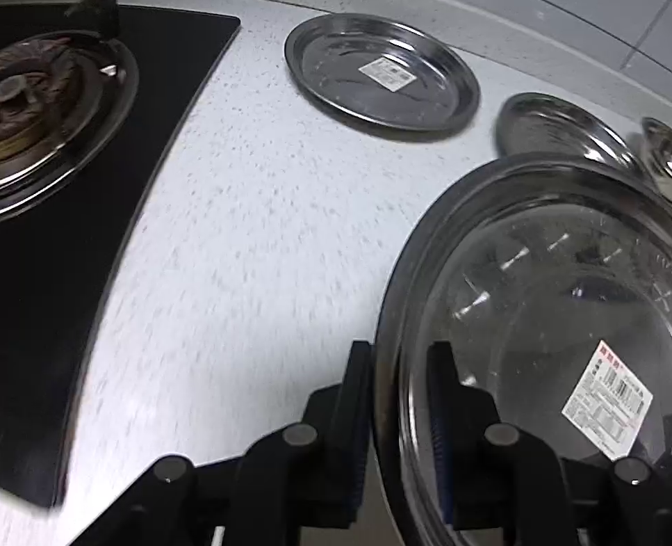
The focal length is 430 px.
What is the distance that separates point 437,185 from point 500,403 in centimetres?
17.5

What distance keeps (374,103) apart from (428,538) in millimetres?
288

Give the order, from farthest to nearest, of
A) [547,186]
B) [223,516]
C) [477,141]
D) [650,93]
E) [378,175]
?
[650,93], [477,141], [378,175], [547,186], [223,516]

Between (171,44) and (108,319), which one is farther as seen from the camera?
(171,44)

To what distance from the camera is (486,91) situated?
0.35m

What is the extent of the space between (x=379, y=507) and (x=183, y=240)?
0.17 metres

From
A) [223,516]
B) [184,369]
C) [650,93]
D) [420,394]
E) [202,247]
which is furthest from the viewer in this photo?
[650,93]

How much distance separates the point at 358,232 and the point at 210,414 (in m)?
0.13

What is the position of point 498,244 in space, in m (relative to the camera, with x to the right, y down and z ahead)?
(0.062, -0.010, 0.154)

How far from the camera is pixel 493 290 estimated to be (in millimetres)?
150

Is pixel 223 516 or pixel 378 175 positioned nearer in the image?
pixel 223 516

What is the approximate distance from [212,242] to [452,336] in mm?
141

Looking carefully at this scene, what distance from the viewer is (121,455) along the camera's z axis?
6.41 inches

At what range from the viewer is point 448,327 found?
13.9 cm

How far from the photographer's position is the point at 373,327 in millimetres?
219

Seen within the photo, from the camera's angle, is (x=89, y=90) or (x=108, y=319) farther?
(x=89, y=90)

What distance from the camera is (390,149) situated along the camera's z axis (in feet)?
0.94

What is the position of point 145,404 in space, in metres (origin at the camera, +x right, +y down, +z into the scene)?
(-0.089, 0.061, 0.177)

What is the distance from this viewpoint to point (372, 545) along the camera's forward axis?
0.17 m

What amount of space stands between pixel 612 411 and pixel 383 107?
0.26 m

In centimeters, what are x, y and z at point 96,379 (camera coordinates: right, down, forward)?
(-11.5, 5.1, 17.7)

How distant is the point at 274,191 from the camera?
24.9 centimetres

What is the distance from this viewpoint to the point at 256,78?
298 millimetres
